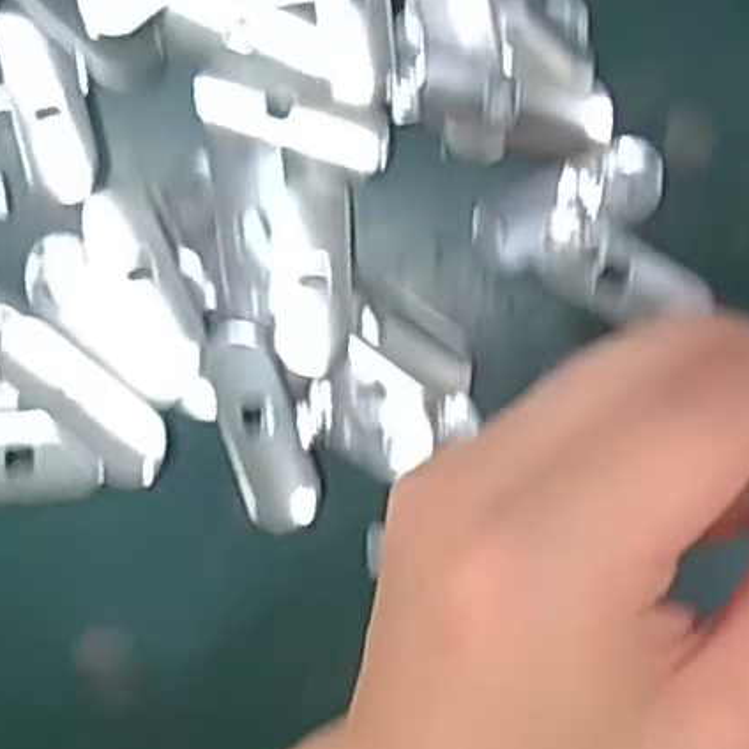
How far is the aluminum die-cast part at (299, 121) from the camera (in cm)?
30.3
